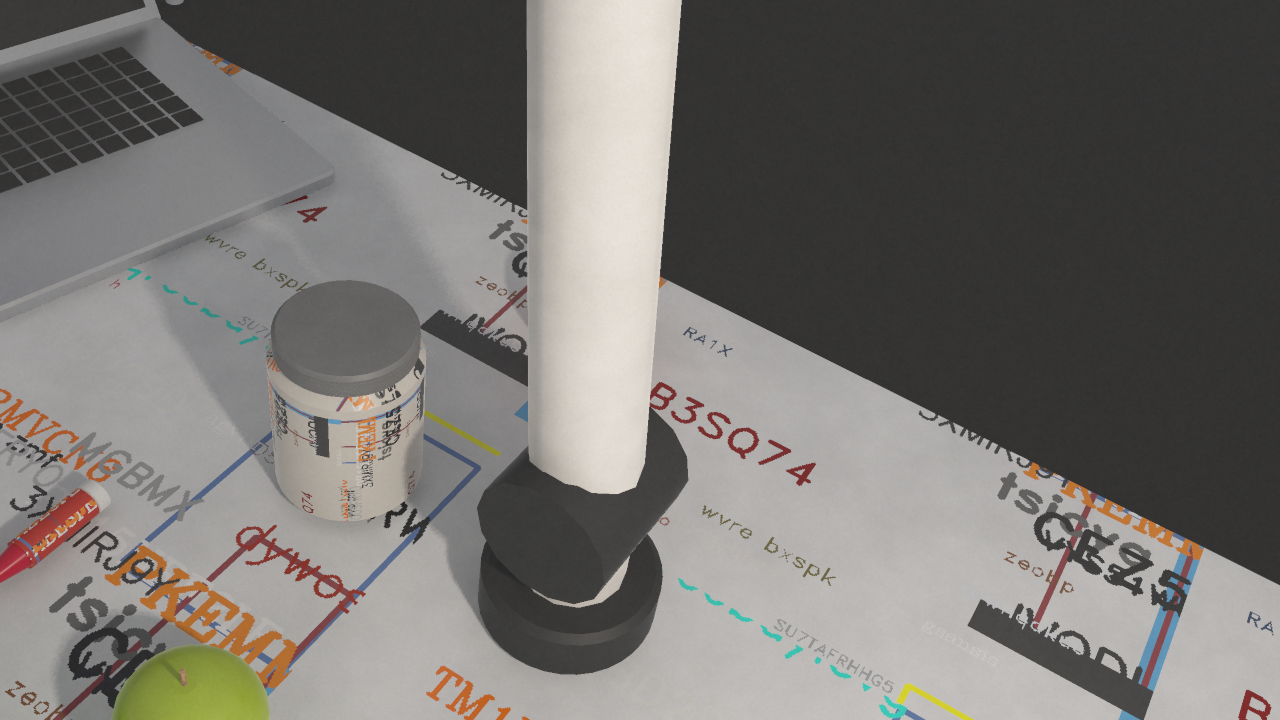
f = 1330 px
Edge to edge, the jar near 347,399 spans 7.8cm.
The marker near 53,528 is at a depth of 68.5cm.
The estimate for the length of the jar near 347,399 is 13.1cm.
The distance between the lens and the jar near 347,399 is 66.5cm.
